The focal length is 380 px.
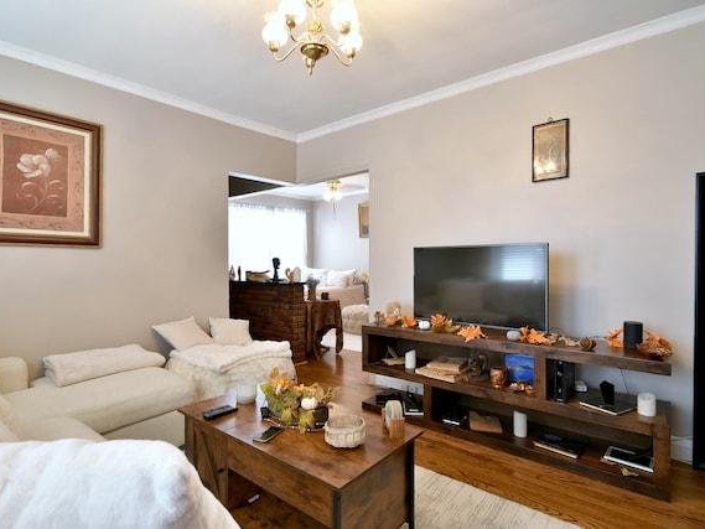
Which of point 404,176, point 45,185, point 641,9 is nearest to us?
point 641,9

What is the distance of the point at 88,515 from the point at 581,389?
2.81m

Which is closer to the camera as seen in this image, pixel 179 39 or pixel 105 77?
pixel 179 39

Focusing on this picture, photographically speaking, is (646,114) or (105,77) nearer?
(646,114)

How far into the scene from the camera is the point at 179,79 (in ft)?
10.3

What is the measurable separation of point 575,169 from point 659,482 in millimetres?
1973

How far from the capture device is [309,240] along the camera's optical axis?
9.50 metres

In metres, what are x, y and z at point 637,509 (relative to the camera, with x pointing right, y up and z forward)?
(1.45, -1.25, 1.99)

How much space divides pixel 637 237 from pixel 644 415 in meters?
1.12

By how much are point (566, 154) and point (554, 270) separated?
85cm

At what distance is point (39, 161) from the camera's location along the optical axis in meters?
2.75

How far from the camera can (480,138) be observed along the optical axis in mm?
3229

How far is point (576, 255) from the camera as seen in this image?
279cm

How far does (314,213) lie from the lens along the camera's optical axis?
9546mm

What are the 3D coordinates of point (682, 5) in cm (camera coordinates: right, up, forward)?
(194, 153, 231)

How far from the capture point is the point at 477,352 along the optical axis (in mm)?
3114

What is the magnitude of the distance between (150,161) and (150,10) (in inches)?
55.0

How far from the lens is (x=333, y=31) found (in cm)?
254

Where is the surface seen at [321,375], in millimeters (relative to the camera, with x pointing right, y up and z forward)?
(-346, -1230, 4218)

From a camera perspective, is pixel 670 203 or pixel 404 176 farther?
pixel 404 176

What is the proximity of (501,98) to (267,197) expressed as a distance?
627 centimetres

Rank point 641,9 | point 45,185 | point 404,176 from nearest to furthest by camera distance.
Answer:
point 641,9, point 45,185, point 404,176

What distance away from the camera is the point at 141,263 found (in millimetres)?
3314
